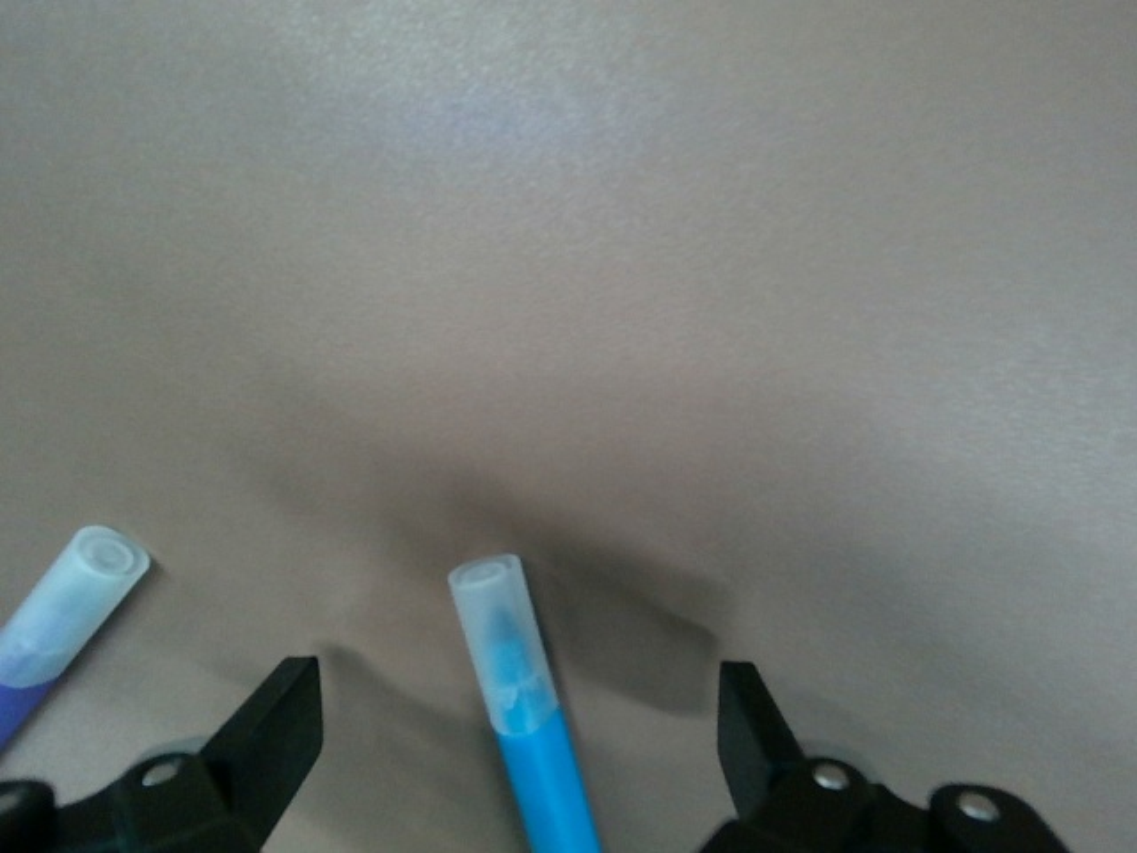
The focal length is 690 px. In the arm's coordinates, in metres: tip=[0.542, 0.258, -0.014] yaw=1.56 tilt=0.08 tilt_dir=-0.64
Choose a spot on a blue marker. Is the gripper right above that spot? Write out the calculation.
Blue marker: pixel (532, 745)
Spot straight below the gripper: (527, 679)
Gap right in the image ≈ 0.002 m
Gap up in the image ≈ -0.005 m
Image right, in the arm's axes = (cos(yaw), sin(yaw)) = (cos(1.56), sin(1.56)) = (0.011, 1.000)
Image up, in the arm's axes = (-sin(yaw), cos(yaw)) = (-1.000, 0.011)
Move = gap right · image right + gap up · image up = 0.002 · (0.011, 1.000) + (-0.005) · (-1.000, 0.011) = (0.005, 0.002) m
New position = tip + move = (0.542, 0.258) + (0.005, 0.002) = (0.547, 0.260) m
Length of the move = √(0.005² + 0.002²) = 0.005 m
Lined up (within 0.02 m)? 0.005 < 0.02, so yes
